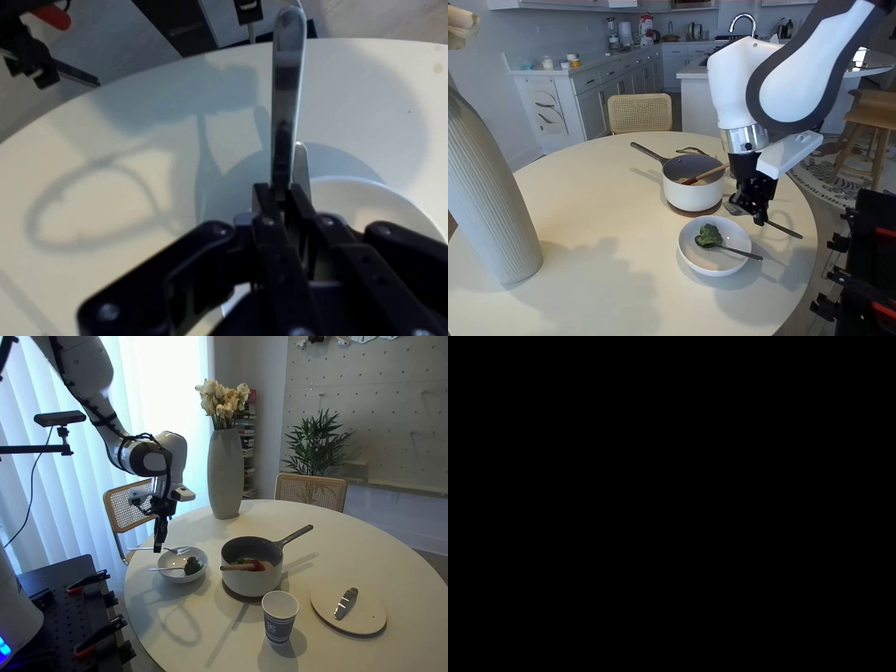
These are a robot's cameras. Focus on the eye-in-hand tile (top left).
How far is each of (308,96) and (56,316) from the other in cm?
32.9

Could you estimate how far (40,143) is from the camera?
330mm

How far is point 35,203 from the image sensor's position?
0.335 m

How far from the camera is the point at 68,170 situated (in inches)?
12.99

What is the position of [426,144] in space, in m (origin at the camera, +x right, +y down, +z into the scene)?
(0.178, -0.021, 0.307)

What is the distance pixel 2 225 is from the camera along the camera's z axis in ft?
1.115

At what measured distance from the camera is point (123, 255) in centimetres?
33.3

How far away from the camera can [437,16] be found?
107.2cm

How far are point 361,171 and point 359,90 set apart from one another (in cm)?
7.2

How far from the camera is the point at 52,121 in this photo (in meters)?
0.327

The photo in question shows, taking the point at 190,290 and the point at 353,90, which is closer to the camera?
the point at 190,290

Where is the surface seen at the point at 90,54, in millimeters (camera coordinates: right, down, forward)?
(-435, -372, 1105)

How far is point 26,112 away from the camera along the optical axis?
1139 mm

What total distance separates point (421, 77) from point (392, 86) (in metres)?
0.025

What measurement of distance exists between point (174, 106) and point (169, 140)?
3.1 centimetres

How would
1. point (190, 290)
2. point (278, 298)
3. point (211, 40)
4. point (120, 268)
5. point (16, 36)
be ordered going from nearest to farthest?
point (278, 298) → point (190, 290) → point (16, 36) → point (120, 268) → point (211, 40)

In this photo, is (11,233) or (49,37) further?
(49,37)

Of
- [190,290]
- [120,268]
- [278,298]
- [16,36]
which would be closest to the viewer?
[278,298]

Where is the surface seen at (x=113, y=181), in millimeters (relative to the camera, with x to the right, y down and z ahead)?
(-107, 14, 328)

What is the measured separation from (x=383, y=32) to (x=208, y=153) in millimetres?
1006

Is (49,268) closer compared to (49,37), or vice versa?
(49,268)

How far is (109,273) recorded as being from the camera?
0.336 meters

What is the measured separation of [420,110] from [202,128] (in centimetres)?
19.3
